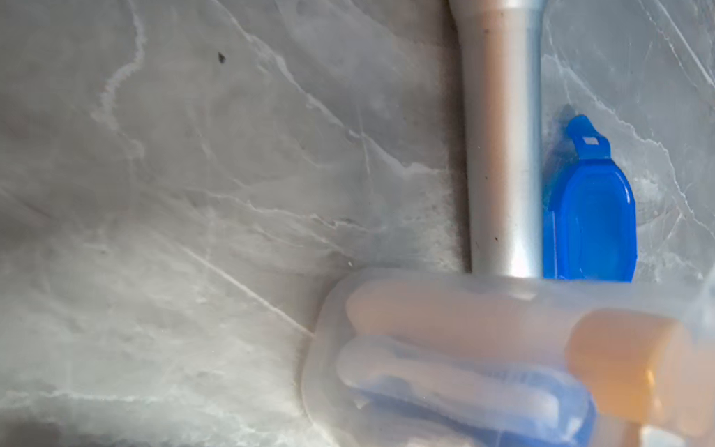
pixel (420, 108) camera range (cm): 21.3
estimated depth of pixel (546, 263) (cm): 24.2
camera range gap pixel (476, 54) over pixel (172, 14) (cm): 4.1
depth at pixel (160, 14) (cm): 15.7
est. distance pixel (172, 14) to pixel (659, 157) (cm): 33.7
